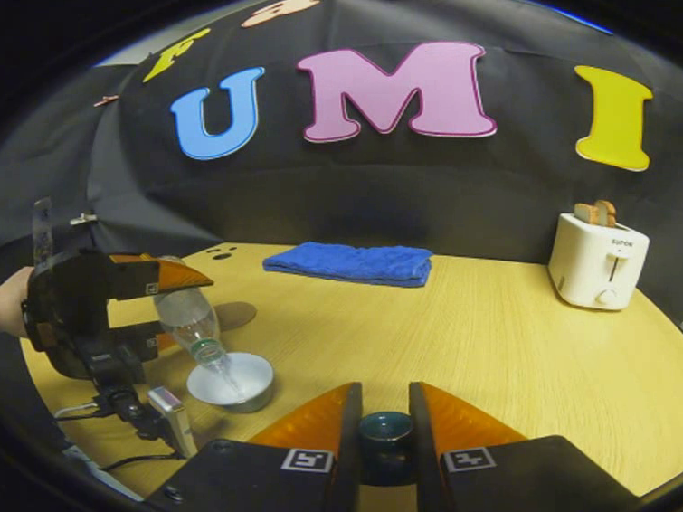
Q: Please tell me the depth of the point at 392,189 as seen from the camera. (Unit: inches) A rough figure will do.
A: ~22 inches
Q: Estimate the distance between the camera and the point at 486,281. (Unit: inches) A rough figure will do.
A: ~17 inches
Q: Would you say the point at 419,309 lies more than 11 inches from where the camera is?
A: yes
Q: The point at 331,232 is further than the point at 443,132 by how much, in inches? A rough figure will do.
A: ~10 inches
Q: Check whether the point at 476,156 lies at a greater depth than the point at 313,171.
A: no
